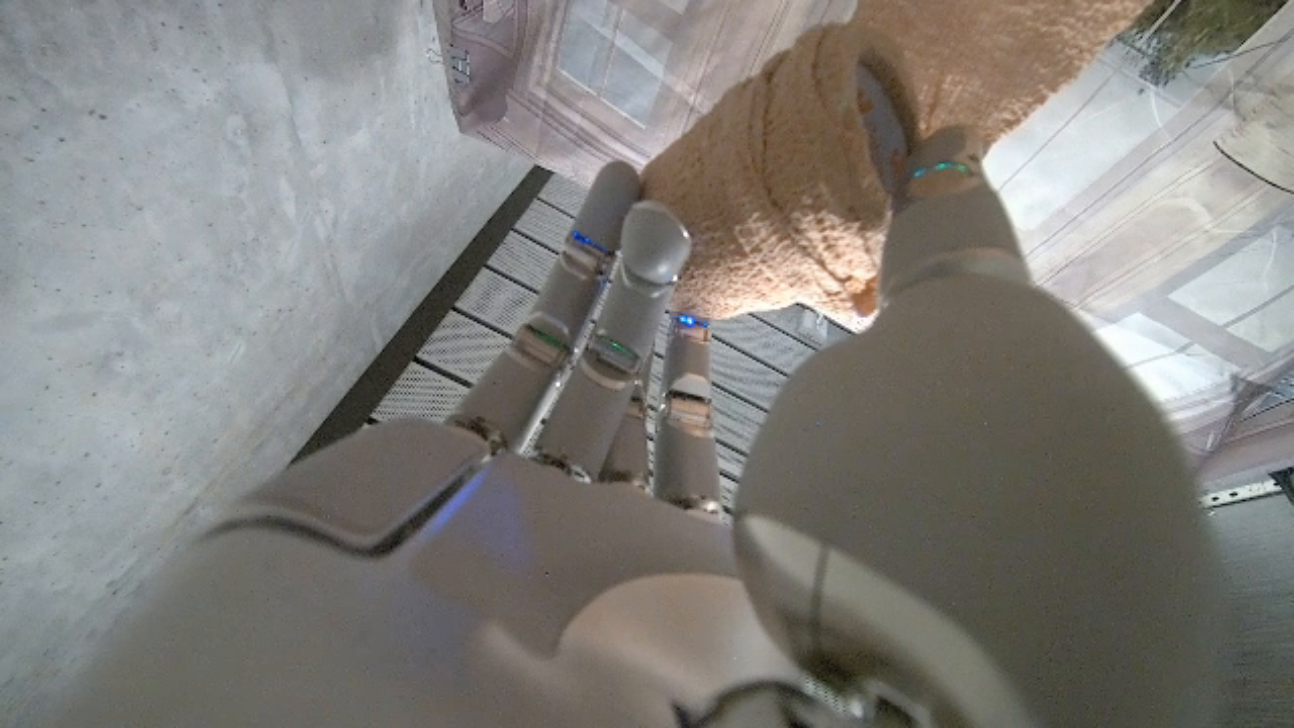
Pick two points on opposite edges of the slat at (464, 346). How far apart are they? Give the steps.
Real span ≈ 16.8 cm
Opposite edges: (451, 373), (476, 323)
Span in the image = √((476 − 451)² + (373 − 323)²) = 56 px
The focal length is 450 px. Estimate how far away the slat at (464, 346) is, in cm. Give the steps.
Depth = focal length × real span ÷ span in the image = 450 × 16.8 ÷ 56 = 135.0 cm
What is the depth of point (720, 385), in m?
1.624
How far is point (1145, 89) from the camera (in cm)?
46.5
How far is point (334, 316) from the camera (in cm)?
97.8
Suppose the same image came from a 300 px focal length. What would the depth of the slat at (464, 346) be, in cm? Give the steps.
Depth = focal length × real span ÷ span in the image = 300 × 16.8 ÷ 56 = 90.0 cm
